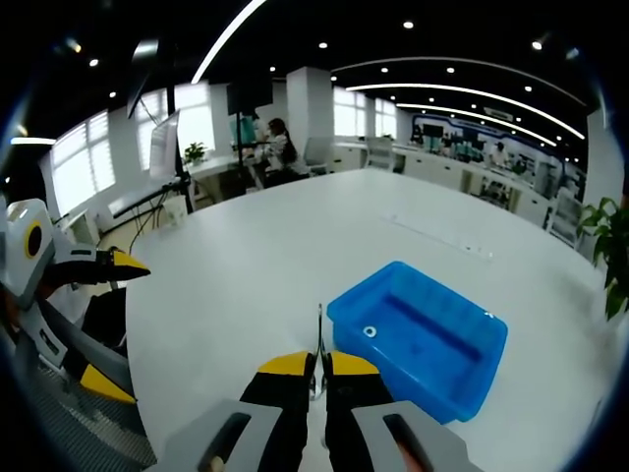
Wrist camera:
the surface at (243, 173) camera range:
177.5cm
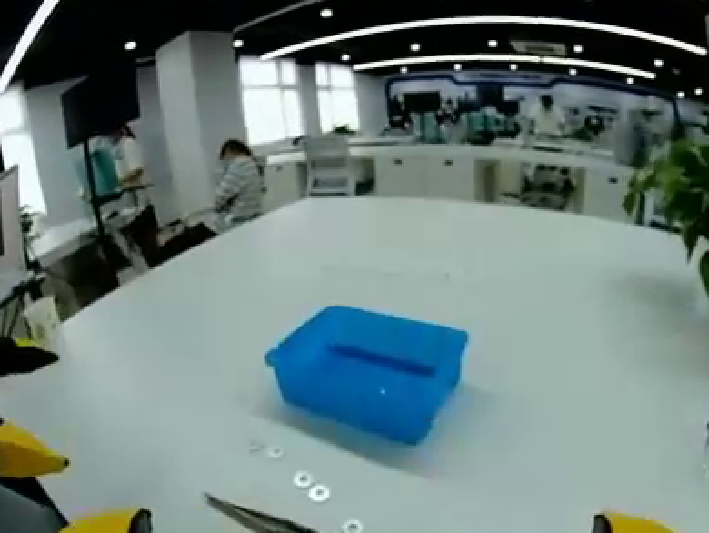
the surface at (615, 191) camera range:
210.4cm
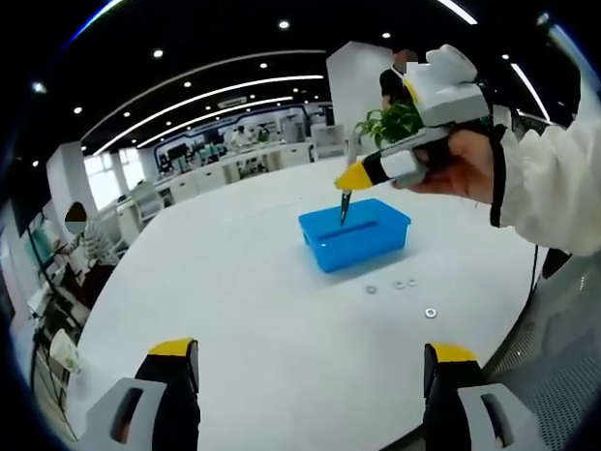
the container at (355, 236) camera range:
28.2cm
